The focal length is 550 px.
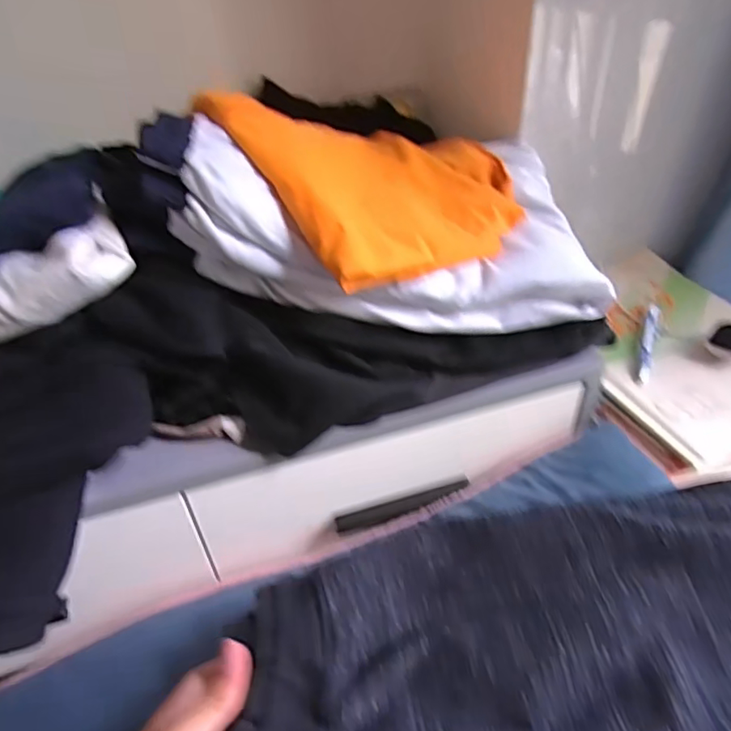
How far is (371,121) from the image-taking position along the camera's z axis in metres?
0.73

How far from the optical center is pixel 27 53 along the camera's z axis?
69.7 centimetres

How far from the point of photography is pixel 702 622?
1.158 ft

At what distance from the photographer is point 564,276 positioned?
1.648 feet

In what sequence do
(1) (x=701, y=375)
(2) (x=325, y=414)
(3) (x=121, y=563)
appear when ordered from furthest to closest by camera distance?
(1) (x=701, y=375), (3) (x=121, y=563), (2) (x=325, y=414)

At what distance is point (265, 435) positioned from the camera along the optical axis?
44.6 cm

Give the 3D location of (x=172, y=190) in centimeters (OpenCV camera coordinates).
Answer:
(-14.5, -13.1, 41.0)

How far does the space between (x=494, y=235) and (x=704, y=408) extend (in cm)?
26.9

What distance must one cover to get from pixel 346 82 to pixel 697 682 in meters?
0.79

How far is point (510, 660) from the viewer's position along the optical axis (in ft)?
1.14

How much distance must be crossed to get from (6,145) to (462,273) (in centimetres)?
61.6

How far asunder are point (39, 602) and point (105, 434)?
12.1 cm

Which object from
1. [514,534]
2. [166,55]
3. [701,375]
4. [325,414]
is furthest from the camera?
[166,55]

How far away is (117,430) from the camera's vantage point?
15.60 inches

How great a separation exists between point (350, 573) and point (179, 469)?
0.16 meters

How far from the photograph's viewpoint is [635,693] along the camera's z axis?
331mm

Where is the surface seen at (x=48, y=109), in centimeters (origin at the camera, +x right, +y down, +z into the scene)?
(-41.8, -33.8, 72.3)

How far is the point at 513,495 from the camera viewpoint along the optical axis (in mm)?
506

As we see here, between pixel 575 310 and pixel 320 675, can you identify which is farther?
pixel 575 310

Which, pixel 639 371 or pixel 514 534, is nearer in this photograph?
pixel 514 534

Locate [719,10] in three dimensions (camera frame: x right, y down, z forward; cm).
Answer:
(38.4, -38.5, 59.2)

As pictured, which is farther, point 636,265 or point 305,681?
point 636,265

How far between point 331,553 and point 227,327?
24.0 centimetres
